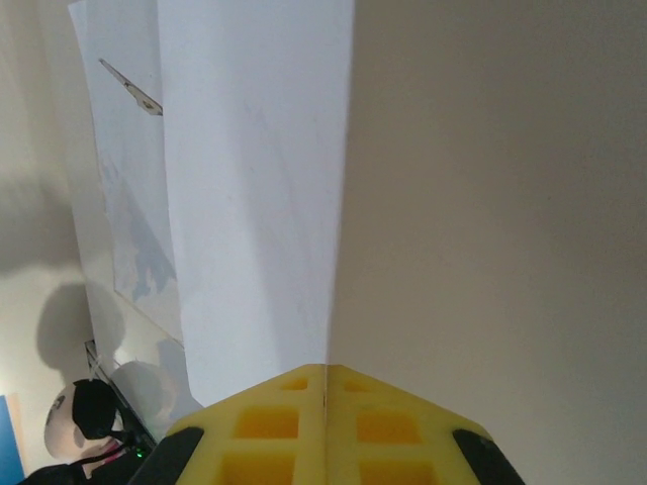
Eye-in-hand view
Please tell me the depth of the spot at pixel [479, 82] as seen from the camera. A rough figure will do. 12 centimetres
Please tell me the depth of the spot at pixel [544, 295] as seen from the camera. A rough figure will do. 12 centimetres
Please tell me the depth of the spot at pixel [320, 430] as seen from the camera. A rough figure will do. 6 centimetres
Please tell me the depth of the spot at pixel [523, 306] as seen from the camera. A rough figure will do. 12 centimetres
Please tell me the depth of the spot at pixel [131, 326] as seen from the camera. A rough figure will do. 46 centimetres
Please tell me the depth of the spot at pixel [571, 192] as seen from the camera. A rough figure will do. 11 centimetres
